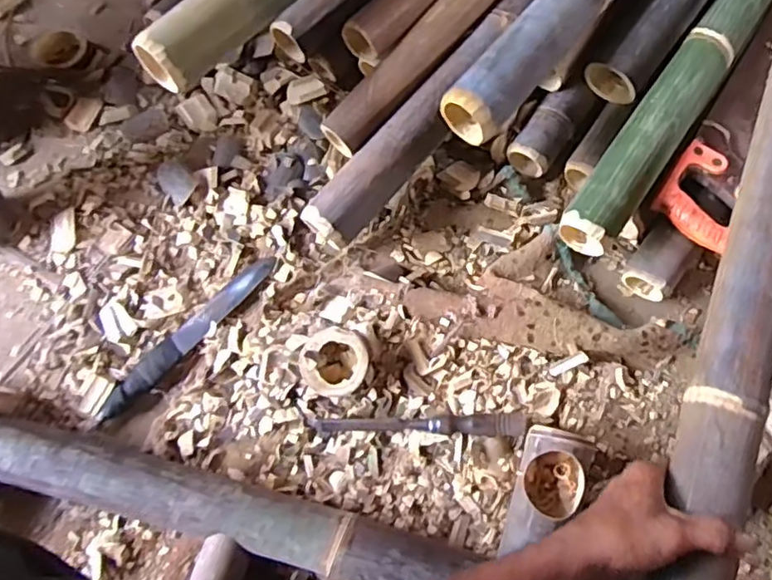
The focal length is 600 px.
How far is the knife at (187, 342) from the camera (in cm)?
72.1
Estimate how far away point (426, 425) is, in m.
0.671
